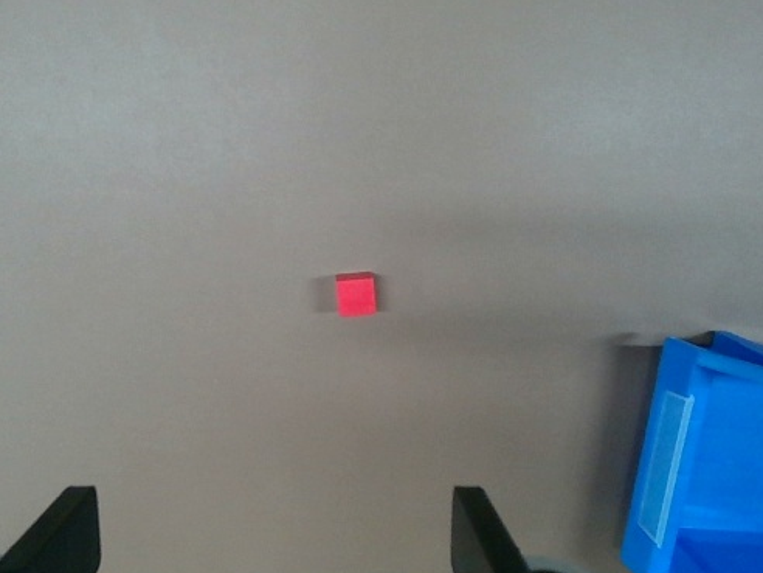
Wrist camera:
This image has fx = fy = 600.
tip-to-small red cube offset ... 4.5 centimeters to the right, then 3.6 centimeters up, then 40.9 centimeters forward
